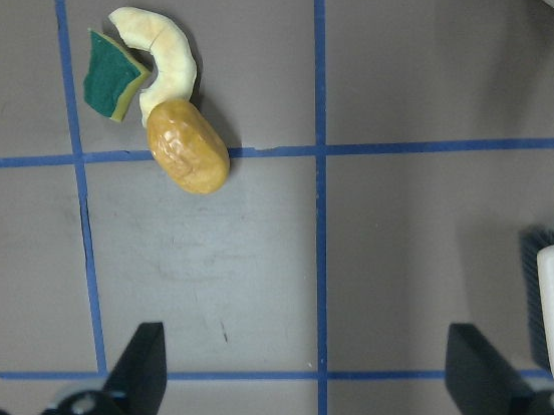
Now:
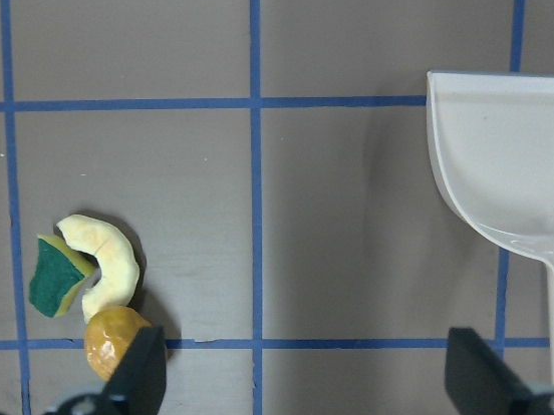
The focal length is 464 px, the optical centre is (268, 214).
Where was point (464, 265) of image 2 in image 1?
[543, 56]
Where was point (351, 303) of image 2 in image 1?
[421, 102]
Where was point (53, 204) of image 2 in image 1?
[102, 3]
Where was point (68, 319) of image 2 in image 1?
[124, 128]
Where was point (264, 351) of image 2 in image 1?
[328, 158]
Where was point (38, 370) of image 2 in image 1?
[95, 185]
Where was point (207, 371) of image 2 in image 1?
[268, 180]
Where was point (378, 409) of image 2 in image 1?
[447, 215]
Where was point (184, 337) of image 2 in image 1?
[244, 145]
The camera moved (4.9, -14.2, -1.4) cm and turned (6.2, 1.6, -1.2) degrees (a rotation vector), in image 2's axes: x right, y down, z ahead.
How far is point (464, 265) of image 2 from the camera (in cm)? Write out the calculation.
In image 1: (543, 56)
Lens distortion: small
Corrected for the turn = (543, 56) rotated by (-6.2, -1.6, 1.2) degrees = (521, 118)
Disparity in y = 118 - 265 = -147 px
Pixels from centre = 118 - 214 = -96 px
Depth = (focal length · move down - pixels from centre · move ahead) / disparity = (464 · (-14.2) - (-96) · (-1.4)) / (-147) = (-6588.8 - 134.4) / (-147) = -6723.2 / (-147) = 45.7 cm
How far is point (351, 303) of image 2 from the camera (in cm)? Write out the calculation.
In image 1: (421, 102)
Lens distortion: small
Corrected for the turn = (421, 102) rotated by (-6.2, -1.6, 1.2) degrees = (406, 158)
Disparity in y = 158 - 303 = -145 px
Pixels from centre = 158 - 214 = -56 px
Depth = (focal length · move down - pixels from centre · move ahead) / disparity = (464 · (-14.2) - (-56) · (-1.4)) / (-145) = (-6588.8 - 78.4) / (-145) = -6667.2 / (-145) = 46.0 cm
